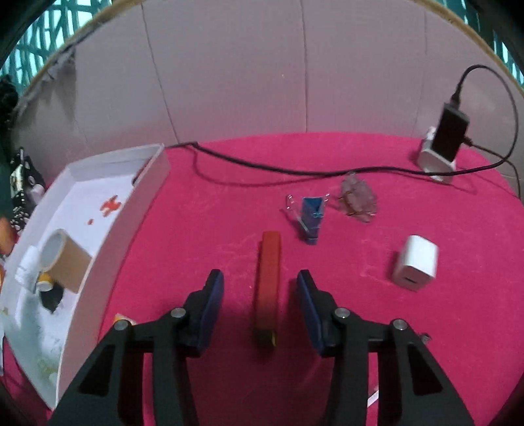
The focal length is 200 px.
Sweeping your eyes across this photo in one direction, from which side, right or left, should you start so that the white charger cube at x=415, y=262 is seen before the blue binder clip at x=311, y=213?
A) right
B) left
A
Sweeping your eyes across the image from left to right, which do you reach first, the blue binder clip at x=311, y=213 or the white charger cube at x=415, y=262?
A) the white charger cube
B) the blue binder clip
B
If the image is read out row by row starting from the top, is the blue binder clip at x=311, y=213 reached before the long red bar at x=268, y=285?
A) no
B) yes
B
